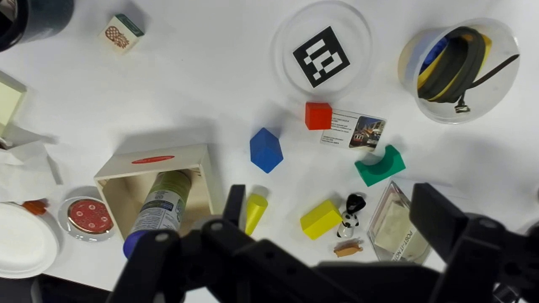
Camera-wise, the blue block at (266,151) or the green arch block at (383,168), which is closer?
The blue block is in front.
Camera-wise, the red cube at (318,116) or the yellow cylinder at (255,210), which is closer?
The red cube is in front.
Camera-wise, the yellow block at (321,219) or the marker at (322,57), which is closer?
The marker is in front.
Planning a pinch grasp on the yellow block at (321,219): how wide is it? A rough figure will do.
The yellow block at (321,219): about 4 cm.
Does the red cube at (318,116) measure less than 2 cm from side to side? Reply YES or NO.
NO
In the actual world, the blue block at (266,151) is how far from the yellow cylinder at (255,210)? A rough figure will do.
About 12 cm, straight-line.
